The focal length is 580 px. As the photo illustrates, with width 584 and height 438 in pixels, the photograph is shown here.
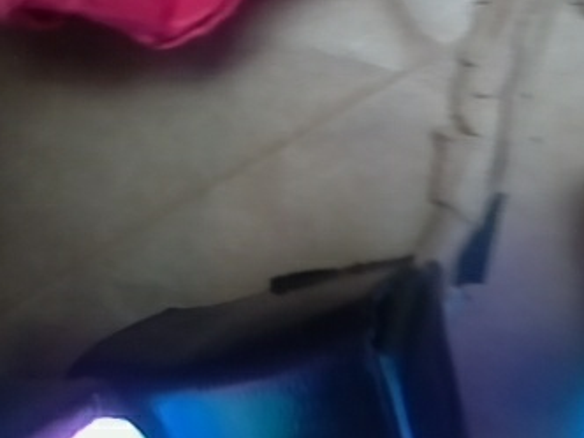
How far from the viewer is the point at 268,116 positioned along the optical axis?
85 mm

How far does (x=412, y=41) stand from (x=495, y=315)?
42 millimetres

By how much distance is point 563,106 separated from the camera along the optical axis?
77 mm

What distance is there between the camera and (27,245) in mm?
96

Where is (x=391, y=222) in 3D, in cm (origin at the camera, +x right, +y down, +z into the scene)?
(1.4, 0.1, 8.4)

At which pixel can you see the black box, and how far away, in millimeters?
[303,433], 64 millimeters

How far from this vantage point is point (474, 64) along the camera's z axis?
7.8 centimetres

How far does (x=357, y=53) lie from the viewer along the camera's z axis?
0.264ft

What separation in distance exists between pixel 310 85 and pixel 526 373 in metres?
0.05

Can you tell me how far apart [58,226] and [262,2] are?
0.156ft

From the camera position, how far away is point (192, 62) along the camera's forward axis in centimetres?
8.5

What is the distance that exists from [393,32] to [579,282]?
0.147 ft

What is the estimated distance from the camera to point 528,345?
0.276 ft

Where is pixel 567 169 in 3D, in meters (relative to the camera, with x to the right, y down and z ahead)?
(0.039, -0.007, 0.079)

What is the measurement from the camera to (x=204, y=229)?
90 millimetres
